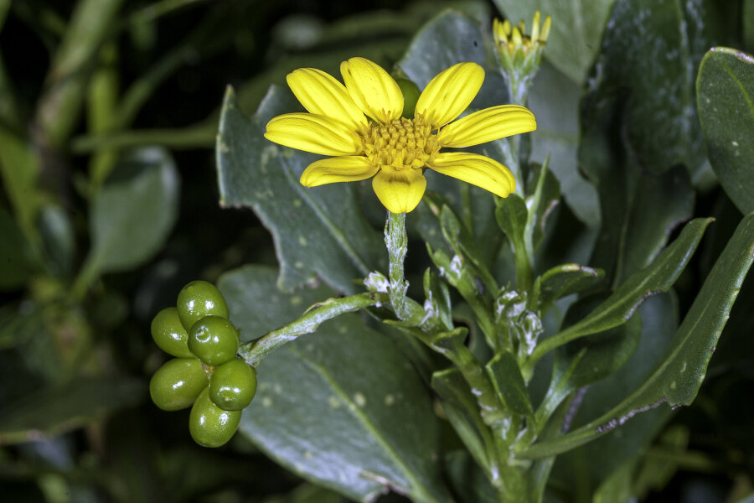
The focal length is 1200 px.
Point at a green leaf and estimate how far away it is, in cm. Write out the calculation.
Location: (293, 205)
Endpoints: (223, 105), (355, 289)
Span in the image = √((355 − 223)² + (289 − 105)²) = 226 px
Actual span ≈ 3.3 cm
Distance from the camera = focal length × actual span / span in the image = 1200 × 3.3 / 226 = 17.5 cm
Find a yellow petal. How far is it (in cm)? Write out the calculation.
Location: (488, 126)
Endpoints: (437, 137), (533, 115)
Span in the image = √((533 − 437)² + (137 − 115)²) = 98 px
Actual span ≈ 1.1 cm
Distance from the camera = focal length × actual span / span in the image = 1200 × 1.1 / 98 = 13.5 cm
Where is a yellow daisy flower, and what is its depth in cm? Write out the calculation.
Location: (395, 136)
Endpoints: (270, 121), (534, 128)
Span in the image = √((534 − 270)² + (128 − 121)²) = 264 px
Actual span ≈ 3.2 cm
Distance from the camera = focal length × actual span / span in the image = 1200 × 3.2 / 264 = 14.5 cm
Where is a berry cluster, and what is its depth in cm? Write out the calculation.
Location: (201, 365)
Endpoints: (188, 284), (216, 445)
Span in the image = √((216 − 188)² + (445 − 284)²) = 163 px
Actual span ≈ 1.8 cm
Distance from the camera = focal length × actual span / span in the image = 1200 × 1.8 / 163 = 13.3 cm
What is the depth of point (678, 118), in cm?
17.5
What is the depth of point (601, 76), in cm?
17.3
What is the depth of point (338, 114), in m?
0.148
